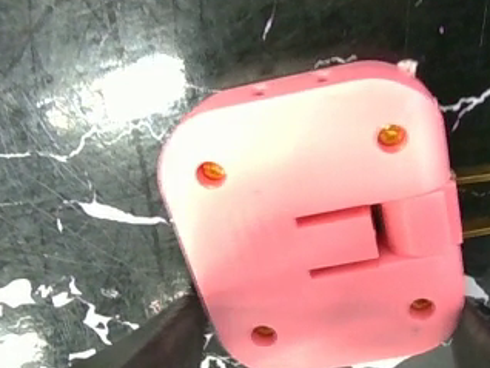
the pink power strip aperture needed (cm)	5.7
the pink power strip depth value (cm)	11.7
